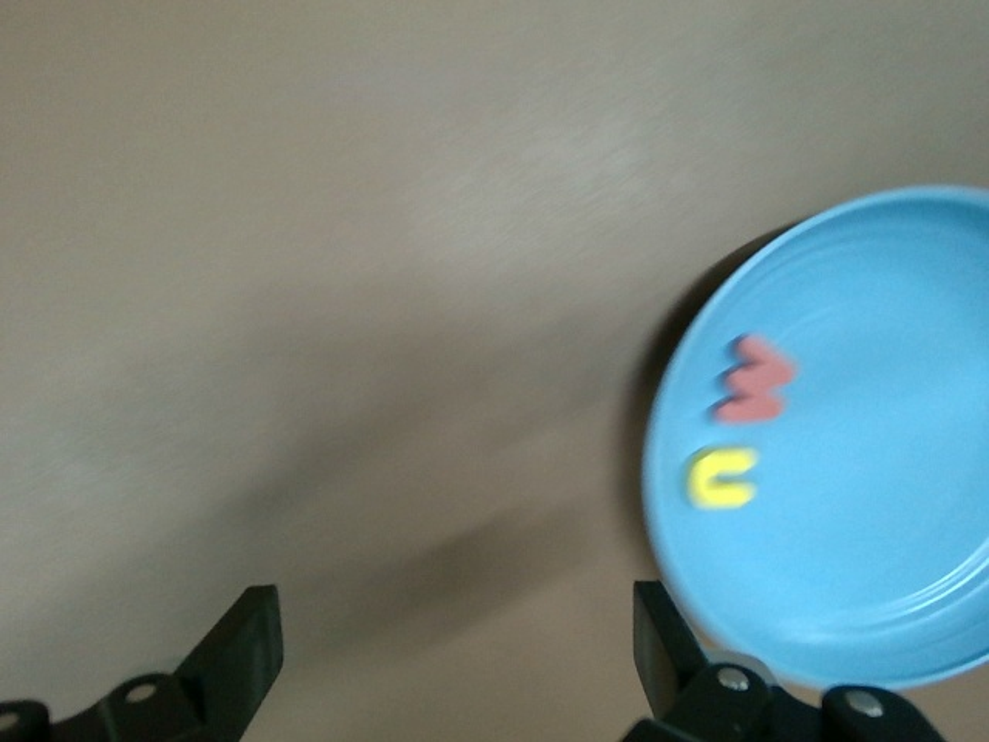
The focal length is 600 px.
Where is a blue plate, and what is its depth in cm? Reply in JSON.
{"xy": [866, 464], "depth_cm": 24.8}
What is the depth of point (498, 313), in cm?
23.2
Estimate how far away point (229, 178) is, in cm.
21.8
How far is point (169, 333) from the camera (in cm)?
22.5
